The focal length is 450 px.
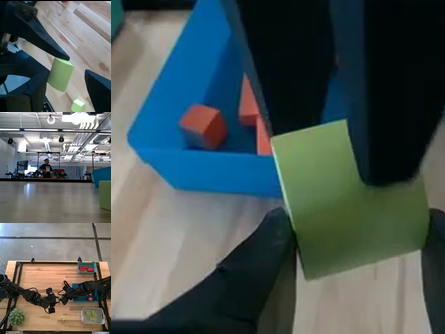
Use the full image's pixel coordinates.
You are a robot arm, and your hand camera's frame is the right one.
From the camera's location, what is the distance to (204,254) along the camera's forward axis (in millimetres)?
369

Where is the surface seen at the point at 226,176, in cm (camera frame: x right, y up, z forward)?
(-4.0, -0.8, 36.9)

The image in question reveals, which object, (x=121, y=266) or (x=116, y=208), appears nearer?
(x=121, y=266)

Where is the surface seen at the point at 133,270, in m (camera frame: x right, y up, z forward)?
(-0.114, -0.083, 0.371)

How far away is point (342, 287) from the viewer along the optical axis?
1.080 feet

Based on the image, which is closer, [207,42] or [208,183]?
[208,183]

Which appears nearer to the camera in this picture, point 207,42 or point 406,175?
point 406,175

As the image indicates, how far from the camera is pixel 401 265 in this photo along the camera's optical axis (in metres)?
0.331

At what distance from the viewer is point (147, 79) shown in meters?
0.515

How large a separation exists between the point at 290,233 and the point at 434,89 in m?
0.041

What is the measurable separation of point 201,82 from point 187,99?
0.113ft

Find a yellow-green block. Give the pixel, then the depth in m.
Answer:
[349, 201], 0.095 m

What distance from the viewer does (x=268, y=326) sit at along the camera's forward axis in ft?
0.241

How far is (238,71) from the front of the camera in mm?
492

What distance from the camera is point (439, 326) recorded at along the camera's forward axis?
0.278 feet

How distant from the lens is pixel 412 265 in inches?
12.96

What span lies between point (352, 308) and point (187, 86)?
261 mm

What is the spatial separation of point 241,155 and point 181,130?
0.364 feet
